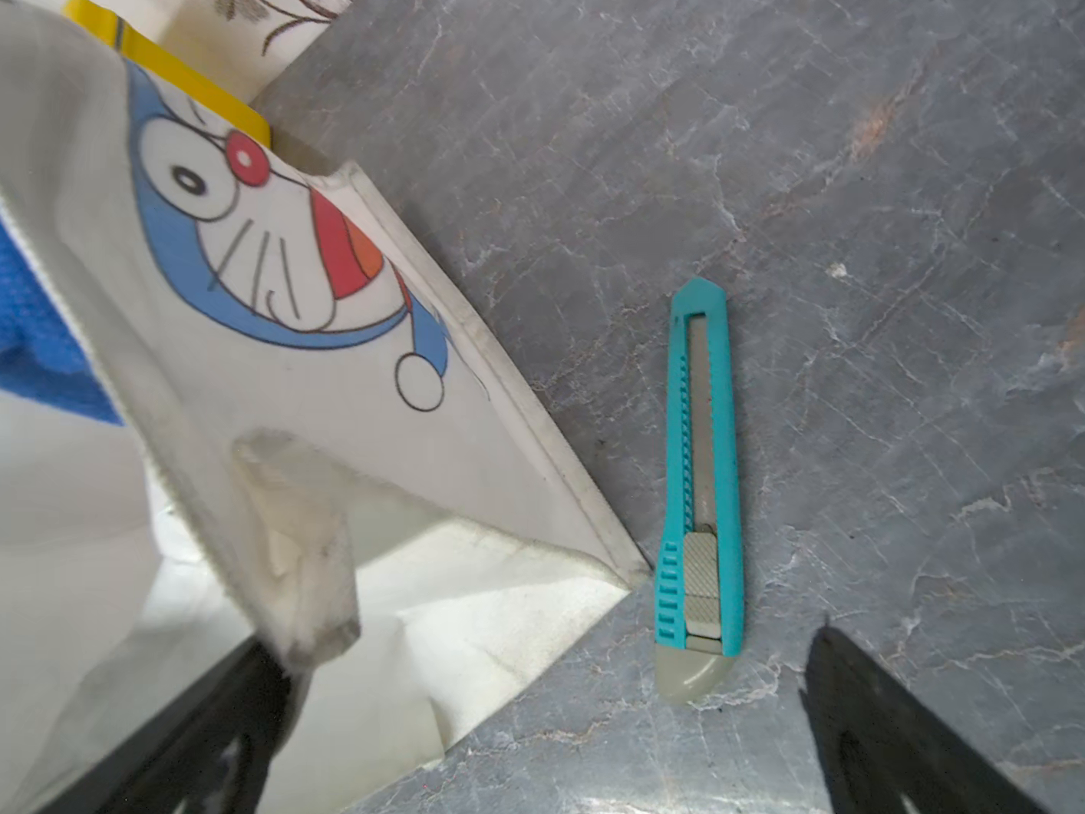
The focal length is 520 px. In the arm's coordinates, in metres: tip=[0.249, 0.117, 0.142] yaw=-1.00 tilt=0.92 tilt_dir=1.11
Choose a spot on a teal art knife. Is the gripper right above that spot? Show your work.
Teal art knife: pixel (697, 580)
Spot straight below the gripper: (724, 601)
Offset right in the image ≈ -0.009 m
Offset up in the image ≈ 0.007 m
Image right, in the arm's axes = (cos(yaw), sin(yaw)) = (cos(-1.00), sin(-1.00)) = (0.540, -0.841)
Image up, in the arm's axes = (-sin(yaw), cos(yaw)) = (0.841, 0.540)
Move = offset right × image right + offset up × image up = -0.009 × (0.540, -0.841) + 0.007 × (0.841, 0.540) = (0.001, 0.011) m
Goal = tip + move = (0.249, 0.117) + (0.001, 0.011) = (0.250, 0.128) m
Length of the move = √(0.001² + 0.011²) = 0.011 m
Lined up (within 0.02 m)? 0.011 < 0.02, so yes
